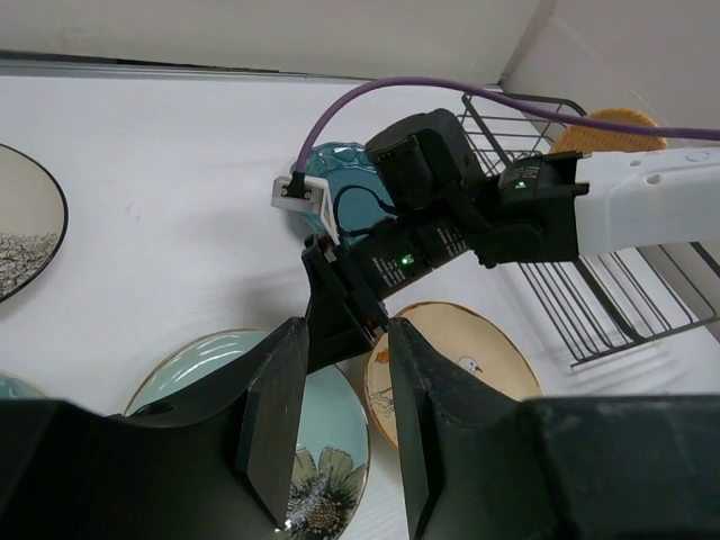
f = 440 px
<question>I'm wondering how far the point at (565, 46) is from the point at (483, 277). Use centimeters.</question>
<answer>~56.4 centimeters.</answer>
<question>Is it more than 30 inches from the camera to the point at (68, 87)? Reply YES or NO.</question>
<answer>NO.</answer>
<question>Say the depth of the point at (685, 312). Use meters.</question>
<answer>~0.693 meters.</answer>
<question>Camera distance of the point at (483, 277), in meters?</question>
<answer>~0.577 meters.</answer>
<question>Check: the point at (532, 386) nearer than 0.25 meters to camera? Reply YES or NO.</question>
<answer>NO.</answer>
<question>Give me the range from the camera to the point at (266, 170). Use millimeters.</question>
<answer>~551 millimeters.</answer>
